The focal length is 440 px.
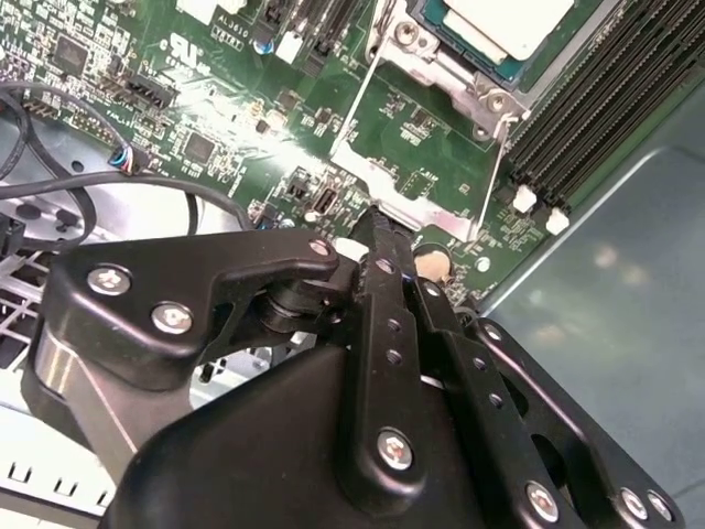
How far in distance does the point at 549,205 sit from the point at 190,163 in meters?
0.161

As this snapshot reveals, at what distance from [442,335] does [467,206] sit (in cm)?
11.9

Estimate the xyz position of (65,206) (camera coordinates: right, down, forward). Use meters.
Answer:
(-0.147, -0.029, 0.223)

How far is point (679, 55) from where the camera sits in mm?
170

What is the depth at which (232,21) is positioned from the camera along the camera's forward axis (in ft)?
0.545

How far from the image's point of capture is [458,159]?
0.195 meters

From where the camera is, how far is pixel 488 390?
0.087 meters

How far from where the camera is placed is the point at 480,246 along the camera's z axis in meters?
0.219

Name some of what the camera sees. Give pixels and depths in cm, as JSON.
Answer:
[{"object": "cpu cover", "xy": [441, 83], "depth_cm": 17.0}]

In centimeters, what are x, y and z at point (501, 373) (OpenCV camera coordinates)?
(3.8, 2.8, 11.0)

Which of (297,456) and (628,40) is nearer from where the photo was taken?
(297,456)

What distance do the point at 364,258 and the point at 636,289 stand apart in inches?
4.33

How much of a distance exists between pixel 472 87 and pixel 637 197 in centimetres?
8.5

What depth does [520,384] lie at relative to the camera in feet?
0.348

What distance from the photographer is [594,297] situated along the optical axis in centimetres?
17.8

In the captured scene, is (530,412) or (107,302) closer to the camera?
(107,302)

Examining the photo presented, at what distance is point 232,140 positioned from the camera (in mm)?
191

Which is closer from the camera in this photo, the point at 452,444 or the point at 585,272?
the point at 452,444
